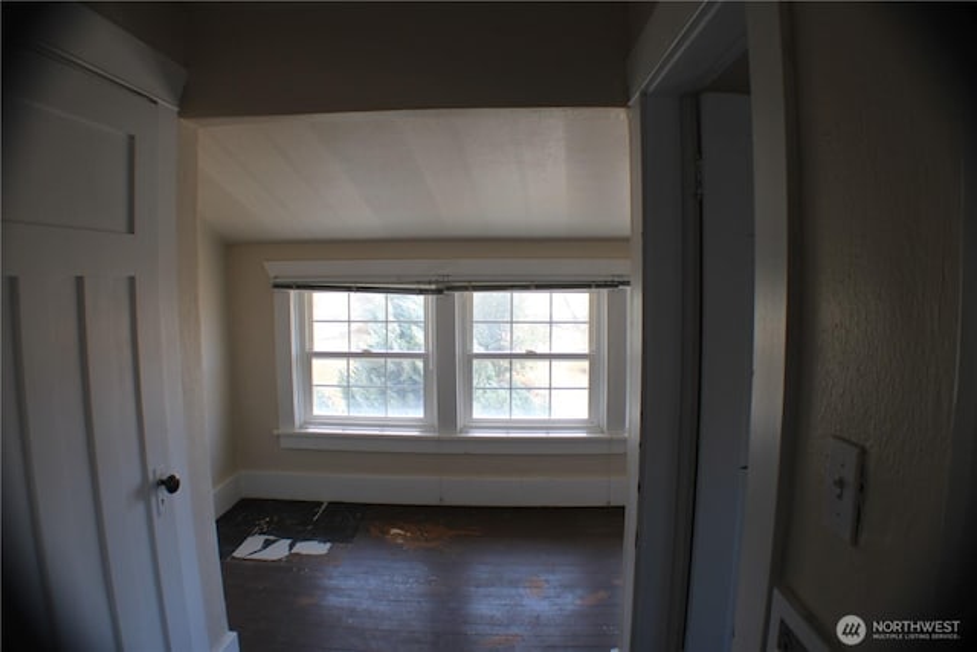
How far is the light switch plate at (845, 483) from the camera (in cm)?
45.8
